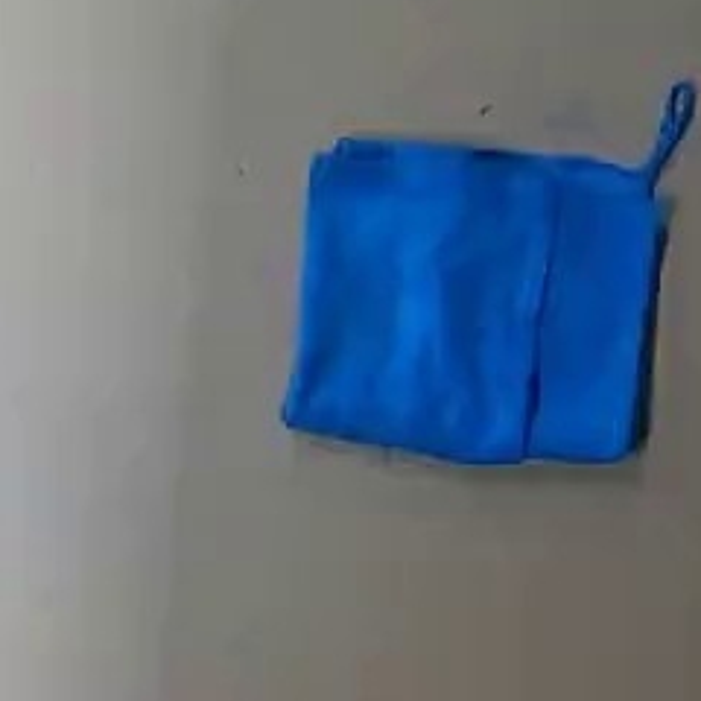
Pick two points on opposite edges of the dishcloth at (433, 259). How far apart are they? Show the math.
Physical span ~ 17.8 cm
Endpoints: (301, 247), (661, 282)
Span in pixels = sqrt((661 - 301)**2 + (282 - 247)**2) = 362 px
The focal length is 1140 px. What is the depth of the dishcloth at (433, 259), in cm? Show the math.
Depth = focal length * physical span / span in pixels = 1140 * 17.8 / 362 = 56.1 cm
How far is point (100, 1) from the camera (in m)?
0.544
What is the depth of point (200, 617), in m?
0.590
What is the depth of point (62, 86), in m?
0.551
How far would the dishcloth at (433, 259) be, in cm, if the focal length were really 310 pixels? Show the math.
Depth = focal length * physical span / span in pixels = 310 * 17.8 / 362 = 15.2 cm
